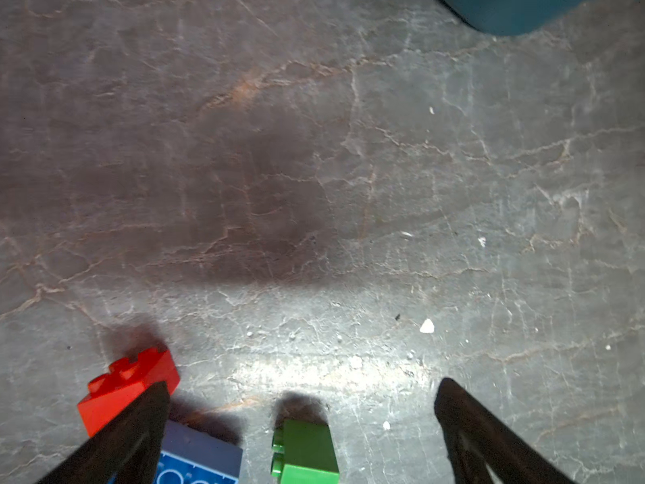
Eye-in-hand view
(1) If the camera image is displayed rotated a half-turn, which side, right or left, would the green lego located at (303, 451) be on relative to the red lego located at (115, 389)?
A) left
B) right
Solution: A) left
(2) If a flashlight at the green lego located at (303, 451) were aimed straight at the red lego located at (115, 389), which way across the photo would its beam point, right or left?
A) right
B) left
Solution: B) left
